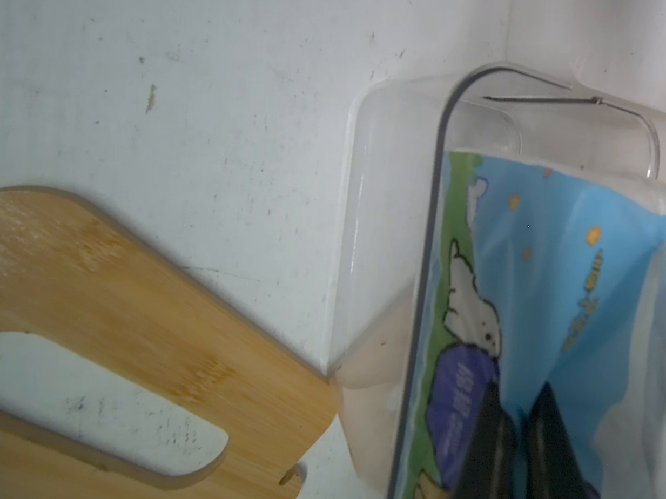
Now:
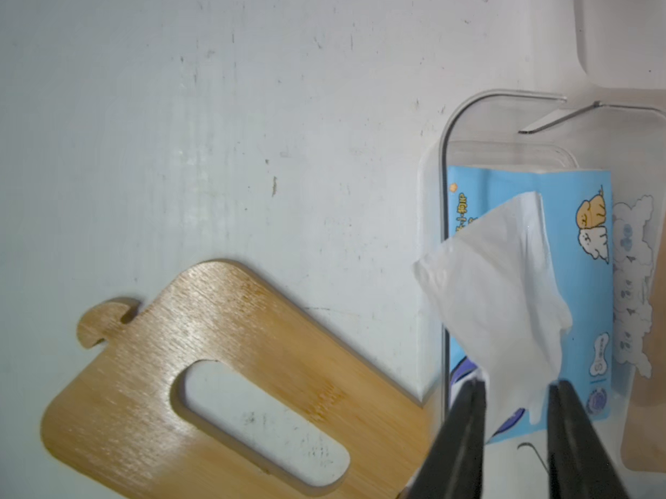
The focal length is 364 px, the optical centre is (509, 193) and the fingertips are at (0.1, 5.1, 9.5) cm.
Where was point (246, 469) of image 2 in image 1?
[71, 470]
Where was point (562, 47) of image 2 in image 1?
[555, 27]
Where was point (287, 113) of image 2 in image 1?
out of view
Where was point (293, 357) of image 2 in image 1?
[161, 327]
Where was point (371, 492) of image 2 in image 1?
[254, 476]
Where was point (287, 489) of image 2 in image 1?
[134, 486]
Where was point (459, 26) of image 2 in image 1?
out of view
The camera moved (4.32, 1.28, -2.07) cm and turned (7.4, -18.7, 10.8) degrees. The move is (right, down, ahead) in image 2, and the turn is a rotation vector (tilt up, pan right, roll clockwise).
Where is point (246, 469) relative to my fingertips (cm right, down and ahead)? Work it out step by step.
In image 1: (71, 470)
Lens distortion: small
Corrected for the turn = (71, 470) rotated by (-7.4, 18.7, -10.8) degrees = (305, 525)
Disparity in x = 305 - 246 = 59 px
Pixels from centre = 305 - 509 = -204 px
Depth = (focal length · move right - pixels from centre · move ahead) / disparity = (364 · 4.32 - (-204) · (-2.07)) / 59 = (1572.48 - 422.28) / 59 = 1150.2 / 59 = 19.5 cm
Right of the camera ≈ -14.2 cm
Down from the camera ≈ 13.8 cm
Offset = (right, down, depth) - fingertips = (-14.2, 13.8, 19.5) - (0.1, 5.1, 9.5) = (-14.3, 8.7, 10.0) cm
Would closing now pinch that exact spot? no
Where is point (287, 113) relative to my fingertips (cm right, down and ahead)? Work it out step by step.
In image 1: out of view, so can't triangulate
Estimated depth ≈ 21.0 cm
Right of the camera ≈ -12.9 cm
Down from the camera ≈ -4.4 cm
Offset = (right, down, depth) - fingertips = (-12.9, -4.4, 21.0) - (0.1, 5.1, 9.5) = (-13.0, -9.5, 11.5) cm
Would closing now pinch that exact spot? no
